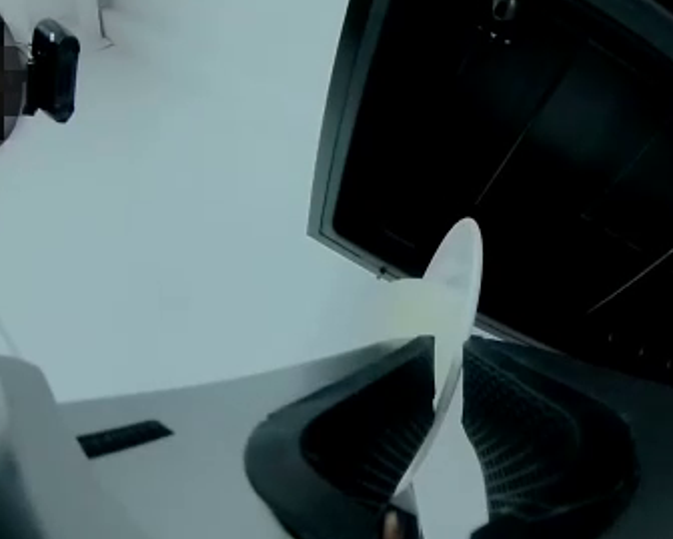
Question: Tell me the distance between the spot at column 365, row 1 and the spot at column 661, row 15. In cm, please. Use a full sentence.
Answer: A string stretched from the spot at column 365, row 1 to the spot at column 661, row 15 would measure 18.0 centimeters.

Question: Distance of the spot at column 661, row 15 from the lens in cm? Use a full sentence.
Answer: From where the picture was taken, the spot at column 661, row 15 is about 4.5 centimeters away.

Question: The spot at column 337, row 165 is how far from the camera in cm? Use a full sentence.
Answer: The spot at column 337, row 165 appears at a camera distance of 27.8 centimeters.

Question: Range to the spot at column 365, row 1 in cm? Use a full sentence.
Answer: The range from the camera to the spot at column 365, row 1 is 15.8 centimeters.

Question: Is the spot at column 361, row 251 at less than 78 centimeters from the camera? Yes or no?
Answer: yes

